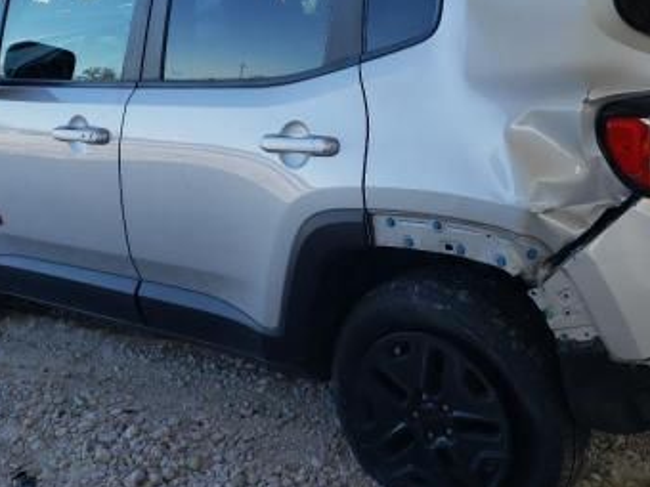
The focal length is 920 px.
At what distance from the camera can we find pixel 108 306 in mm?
3574

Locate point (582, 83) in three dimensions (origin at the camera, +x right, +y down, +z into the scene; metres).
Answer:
(0.63, -0.39, 2.22)

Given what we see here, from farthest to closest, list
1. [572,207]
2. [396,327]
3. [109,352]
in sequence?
[109,352] > [396,327] > [572,207]

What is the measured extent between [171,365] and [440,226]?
6.22 feet

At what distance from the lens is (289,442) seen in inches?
132

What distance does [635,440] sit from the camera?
3142mm

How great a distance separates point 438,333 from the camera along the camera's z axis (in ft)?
8.53

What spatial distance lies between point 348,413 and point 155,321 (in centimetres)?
88

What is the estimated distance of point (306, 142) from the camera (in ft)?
8.84

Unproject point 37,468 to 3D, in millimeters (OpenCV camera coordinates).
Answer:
(-983, 769, 3300)

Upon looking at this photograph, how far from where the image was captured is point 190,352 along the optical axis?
412 cm

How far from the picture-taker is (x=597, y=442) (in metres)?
3.16

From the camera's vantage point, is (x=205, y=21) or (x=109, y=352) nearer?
(x=205, y=21)

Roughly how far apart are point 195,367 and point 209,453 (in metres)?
0.71

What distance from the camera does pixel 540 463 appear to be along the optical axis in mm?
2581

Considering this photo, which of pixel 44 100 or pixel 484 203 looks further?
pixel 44 100

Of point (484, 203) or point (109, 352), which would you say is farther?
point (109, 352)

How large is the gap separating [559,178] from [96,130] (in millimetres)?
1760

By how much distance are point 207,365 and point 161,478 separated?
33.1 inches

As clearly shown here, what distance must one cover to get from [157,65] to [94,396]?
4.56 feet

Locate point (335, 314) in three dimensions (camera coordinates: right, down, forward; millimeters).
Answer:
(35, 222, 2950)

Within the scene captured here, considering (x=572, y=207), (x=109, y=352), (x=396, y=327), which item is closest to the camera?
(x=572, y=207)

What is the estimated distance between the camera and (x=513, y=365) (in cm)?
247
